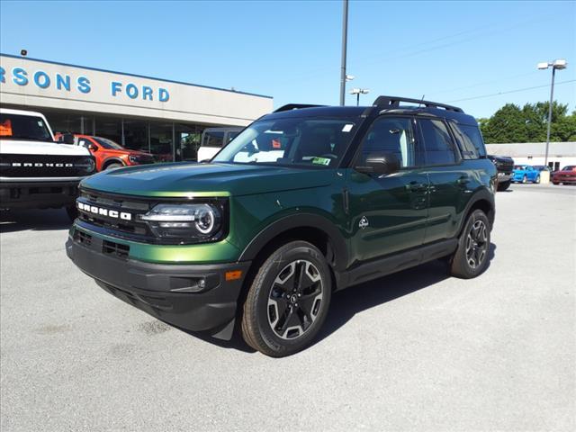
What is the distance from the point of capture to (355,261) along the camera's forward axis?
3555 millimetres

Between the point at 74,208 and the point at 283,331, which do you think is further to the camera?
the point at 74,208

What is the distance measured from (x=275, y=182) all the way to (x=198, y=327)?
3.52 feet

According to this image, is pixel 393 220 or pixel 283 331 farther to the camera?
pixel 393 220

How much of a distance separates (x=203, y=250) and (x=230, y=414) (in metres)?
0.94

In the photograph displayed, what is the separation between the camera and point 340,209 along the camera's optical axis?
11.0 feet

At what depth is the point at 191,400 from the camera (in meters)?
2.61

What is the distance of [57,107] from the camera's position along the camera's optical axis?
68.6 feet

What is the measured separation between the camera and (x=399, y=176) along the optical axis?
3904mm

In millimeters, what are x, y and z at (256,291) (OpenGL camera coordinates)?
(-201, -488, -2896)

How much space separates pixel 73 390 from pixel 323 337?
1.75 meters

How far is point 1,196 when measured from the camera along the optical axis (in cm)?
659

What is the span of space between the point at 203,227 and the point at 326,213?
0.96 metres

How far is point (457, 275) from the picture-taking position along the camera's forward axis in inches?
202

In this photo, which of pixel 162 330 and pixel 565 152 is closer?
pixel 162 330

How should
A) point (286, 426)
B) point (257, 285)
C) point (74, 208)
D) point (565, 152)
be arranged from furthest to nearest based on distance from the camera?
point (565, 152)
point (74, 208)
point (257, 285)
point (286, 426)

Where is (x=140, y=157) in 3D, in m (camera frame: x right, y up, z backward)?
(-5.41, 2.17, -16.42)

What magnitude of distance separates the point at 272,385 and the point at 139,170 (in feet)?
6.30

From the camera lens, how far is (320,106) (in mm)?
4332

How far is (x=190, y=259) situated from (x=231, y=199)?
44 centimetres

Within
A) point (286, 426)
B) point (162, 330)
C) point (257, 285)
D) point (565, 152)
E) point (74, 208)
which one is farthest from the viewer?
point (565, 152)

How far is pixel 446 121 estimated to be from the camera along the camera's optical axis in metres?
4.82

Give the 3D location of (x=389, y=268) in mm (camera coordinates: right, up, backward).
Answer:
(880, -457, -3879)
